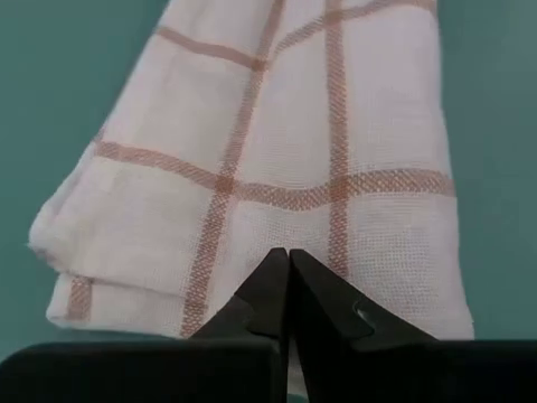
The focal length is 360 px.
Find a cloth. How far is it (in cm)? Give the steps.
Position in the image: (273, 168)
Edges: (73, 169), (450, 169)
Size in pixels = 450 - 73 = 377 px
Physical size ~ 13.5 cm
Depth = focal length * physical size / size in pixels = 360 * 13.5 / 377 = 12.9 cm
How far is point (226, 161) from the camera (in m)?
0.14
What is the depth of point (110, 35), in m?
0.17
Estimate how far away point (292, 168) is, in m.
0.13
